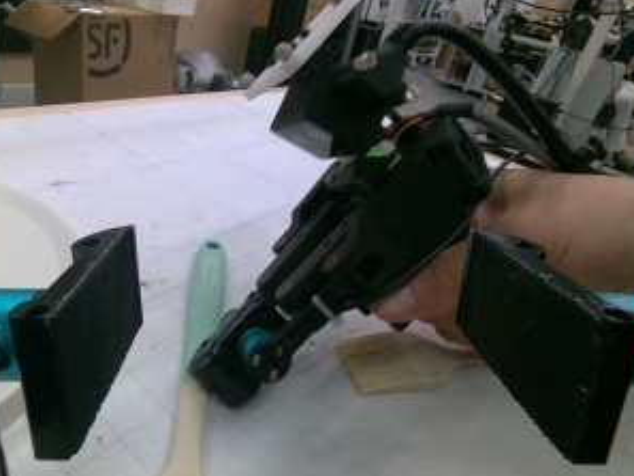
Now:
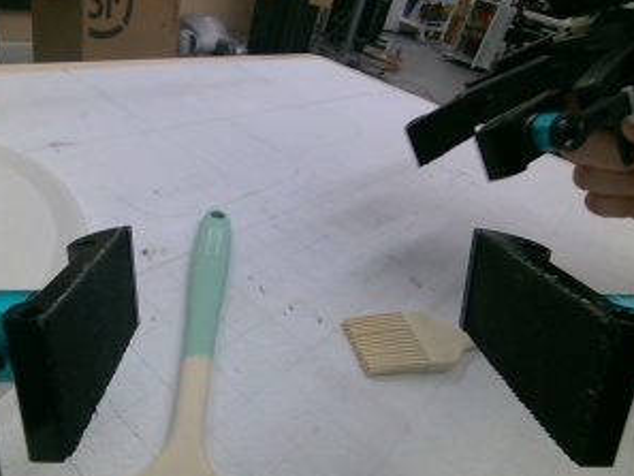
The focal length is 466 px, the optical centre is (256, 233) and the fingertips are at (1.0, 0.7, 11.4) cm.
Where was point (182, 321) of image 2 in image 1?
[180, 348]
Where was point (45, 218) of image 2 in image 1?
[49, 254]
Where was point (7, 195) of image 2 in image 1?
[12, 233]
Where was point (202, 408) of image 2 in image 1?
[200, 431]
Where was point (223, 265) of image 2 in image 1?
[219, 293]
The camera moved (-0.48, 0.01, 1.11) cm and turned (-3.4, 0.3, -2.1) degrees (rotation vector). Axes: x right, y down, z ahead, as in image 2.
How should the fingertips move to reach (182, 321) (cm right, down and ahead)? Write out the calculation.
In image 1: (180, 348)
Lens distortion: small
Corrected for the turn = (180, 348) rotated by (3.4, -0.3, 2.1) degrees = (175, 316)
Parallax in x = 175 - 182 = -7 px, too small to triangulate
Depth ≈ 19.5 cm
Right of the camera = (x - centre x) · depth / focal length = (182 - 256) · 19.5 / 466 = -3.1 cm
Down from the camera = (y - centre y) · depth / focal length = (321 - 233) · 19.5 / 466 = 3.7 cm
Offset = (right, down, depth) - fingertips = (-3.1, 3.7, 19.5) - (1.0, 0.7, 11.4) = (-4.1, 3.0, 8.1) cm
Between the fingers? no
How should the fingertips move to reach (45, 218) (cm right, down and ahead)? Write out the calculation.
In image 1: (49, 254)
Lens distortion: small
Corrected for the turn = (49, 254) rotated by (3.4, -0.3, 2.1) degrees = (46, 219)
Parallax in x = 46 - 45 = 1 px, too small to triangulate
Depth ≈ 21.3 cm
Right of the camera = (x - centre x) · depth / focal length = (45 - 256) · 21.3 / 466 = -9.6 cm
Down from the camera = (y - centre y) · depth / focal length = (218 - 233) · 21.3 / 466 = -0.7 cm
Offset = (right, down, depth) - fingertips = (-9.6, -0.7, 21.3) - (1.0, 0.7, 11.4) = (-10.6, -1.4, 9.9) cm
Between the fingers? no
